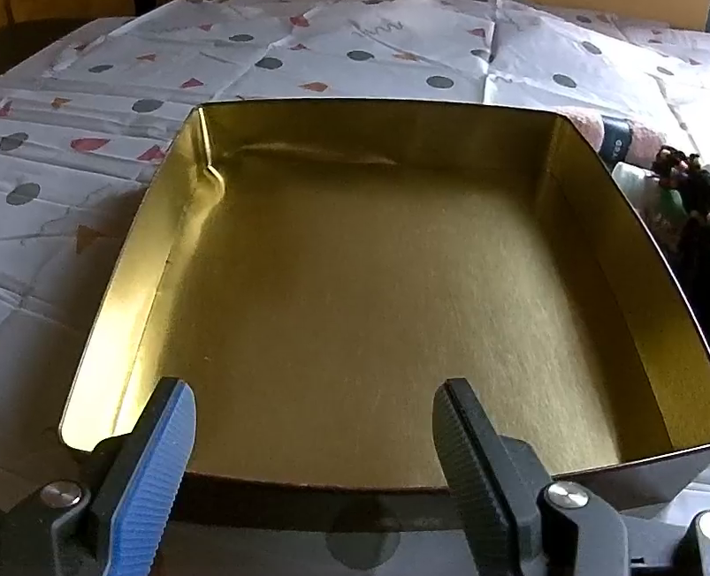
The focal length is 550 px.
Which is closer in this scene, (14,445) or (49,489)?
(49,489)

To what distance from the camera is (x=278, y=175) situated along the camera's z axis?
38.6 centimetres

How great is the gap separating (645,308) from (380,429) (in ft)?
0.518

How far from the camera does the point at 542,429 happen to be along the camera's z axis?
25.0cm

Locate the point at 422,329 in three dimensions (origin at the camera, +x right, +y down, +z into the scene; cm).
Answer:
(3.6, 2.2, 29.3)

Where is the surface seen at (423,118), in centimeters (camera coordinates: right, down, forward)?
(5.0, -12.1, 37.8)

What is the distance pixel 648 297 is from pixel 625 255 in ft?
0.115

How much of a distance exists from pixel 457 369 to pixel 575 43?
560 mm

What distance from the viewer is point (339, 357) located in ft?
0.912

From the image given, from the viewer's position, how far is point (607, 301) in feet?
1.001

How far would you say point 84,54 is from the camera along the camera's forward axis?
56.9 centimetres

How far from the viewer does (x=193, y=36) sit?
596 mm

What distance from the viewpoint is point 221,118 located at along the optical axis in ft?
1.220

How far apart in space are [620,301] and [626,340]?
0.026m

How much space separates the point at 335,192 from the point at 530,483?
31.2cm

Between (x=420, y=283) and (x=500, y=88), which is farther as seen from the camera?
(x=500, y=88)

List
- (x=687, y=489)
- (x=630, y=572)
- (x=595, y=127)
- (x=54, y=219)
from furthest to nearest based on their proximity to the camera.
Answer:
(x=595, y=127) → (x=54, y=219) → (x=687, y=489) → (x=630, y=572)

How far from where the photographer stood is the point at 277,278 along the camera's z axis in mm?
314

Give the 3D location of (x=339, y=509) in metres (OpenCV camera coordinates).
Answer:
(-0.005, 0.080, 0.185)

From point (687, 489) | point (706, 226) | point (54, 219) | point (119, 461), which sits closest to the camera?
point (119, 461)

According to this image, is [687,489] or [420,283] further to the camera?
[420,283]

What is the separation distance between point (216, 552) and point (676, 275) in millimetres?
297

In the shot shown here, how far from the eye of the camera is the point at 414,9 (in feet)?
2.142
